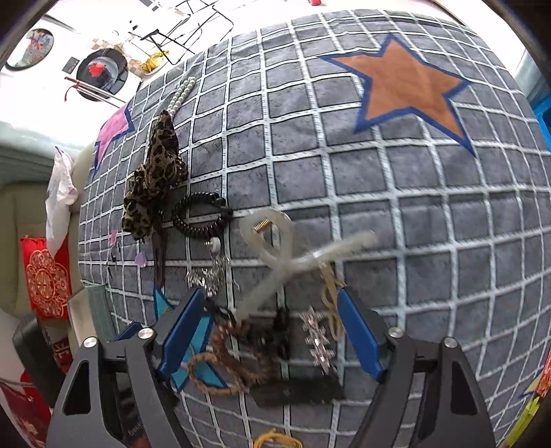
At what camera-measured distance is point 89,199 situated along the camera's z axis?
29.7 centimetres

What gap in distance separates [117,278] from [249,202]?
21.9 centimetres

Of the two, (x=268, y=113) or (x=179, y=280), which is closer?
(x=268, y=113)

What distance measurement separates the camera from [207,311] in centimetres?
16.9

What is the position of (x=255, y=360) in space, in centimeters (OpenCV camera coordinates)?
(-1.2, 10.1, 15.0)

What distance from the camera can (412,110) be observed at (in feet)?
0.38

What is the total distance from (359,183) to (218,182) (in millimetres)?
113

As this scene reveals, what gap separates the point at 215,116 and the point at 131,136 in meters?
0.18

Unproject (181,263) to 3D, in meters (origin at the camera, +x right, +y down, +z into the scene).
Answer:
(-0.082, 0.026, 0.184)

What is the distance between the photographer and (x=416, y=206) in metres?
0.12

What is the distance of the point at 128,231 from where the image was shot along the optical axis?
0.16m

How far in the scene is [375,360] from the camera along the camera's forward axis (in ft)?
0.20

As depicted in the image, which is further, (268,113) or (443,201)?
(268,113)

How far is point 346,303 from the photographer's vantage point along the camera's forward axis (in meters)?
0.10

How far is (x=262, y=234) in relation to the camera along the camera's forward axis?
6.08 inches

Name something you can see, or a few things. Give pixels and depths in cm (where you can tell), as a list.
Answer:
- rhinestone clip (318, 339): 12.9 cm
- black rectangular clip (299, 389): 12.9 cm
- brown coiled tie (241, 344)

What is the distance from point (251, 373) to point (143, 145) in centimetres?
29.2

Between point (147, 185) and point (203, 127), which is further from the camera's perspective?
point (203, 127)
